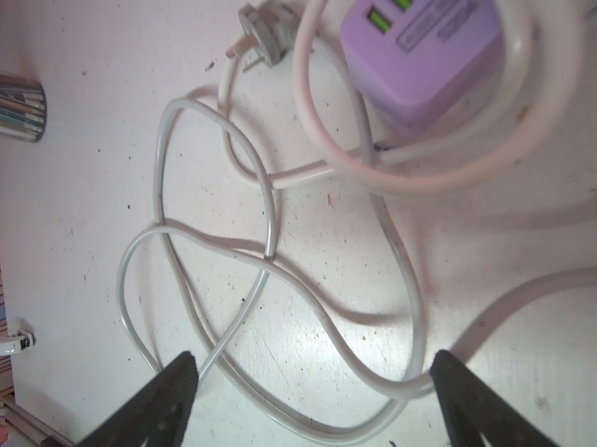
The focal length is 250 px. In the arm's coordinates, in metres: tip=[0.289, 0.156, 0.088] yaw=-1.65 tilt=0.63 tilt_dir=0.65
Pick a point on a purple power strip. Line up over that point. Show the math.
Purple power strip: at (420, 57)
Spot straight below the gripper: (366, 305)
Gap right in the picture ≈ 0.035 m
Gap up in the picture ≈ 0.107 m
Picture right, in the arm's axes = (cos(yaw), sin(yaw)) = (cos(-1.65), sin(-1.65)) = (-0.079, -0.997)
Picture up, in the arm's axes = (-sin(yaw), cos(yaw)) = (0.997, -0.079)
Move = gap right × picture right + gap up × picture up = 0.035 × (-0.079, -0.997) + 0.107 × (0.997, -0.079) = (0.104, -0.043) m
Target = tip + move = (0.289, 0.156) + (0.104, -0.043) = (0.393, 0.113) m
Length of the move = √(0.104² + (-0.043)²) = 0.113 m
Lined up already (within 0.02 m)? 0.113 ≥ 0.02, so no
